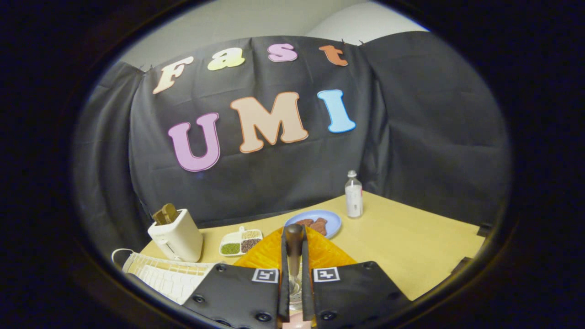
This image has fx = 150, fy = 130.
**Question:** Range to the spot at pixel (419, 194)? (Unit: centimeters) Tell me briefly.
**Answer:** About 74.7cm.

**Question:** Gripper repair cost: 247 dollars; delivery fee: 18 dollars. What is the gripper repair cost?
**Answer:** The gripper repair cost is 247 dollars.

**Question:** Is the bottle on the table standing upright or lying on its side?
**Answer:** The bottle is standing upright.

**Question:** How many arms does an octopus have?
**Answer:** An octopus has eight arms.

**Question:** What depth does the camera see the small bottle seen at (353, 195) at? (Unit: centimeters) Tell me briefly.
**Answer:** Depth: 49.9cm.

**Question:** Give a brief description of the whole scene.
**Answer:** A fisheye view shows a light wooden table with several items on it, including a blue plate of food, a bottle and a white appliance. Behind it hangs a black curtain with colorful letters spelling "Fast UMI". A dark gripper reaches in from the bottom of the view.

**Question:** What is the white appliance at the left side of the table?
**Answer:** A toaster

